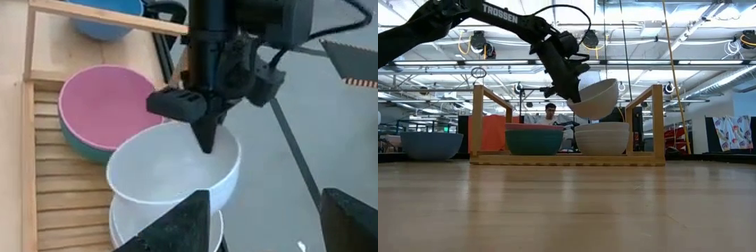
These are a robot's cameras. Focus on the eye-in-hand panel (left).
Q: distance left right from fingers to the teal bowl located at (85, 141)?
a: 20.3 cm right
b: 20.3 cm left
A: b
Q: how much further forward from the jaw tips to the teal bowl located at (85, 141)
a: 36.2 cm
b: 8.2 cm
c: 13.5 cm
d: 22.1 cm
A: a
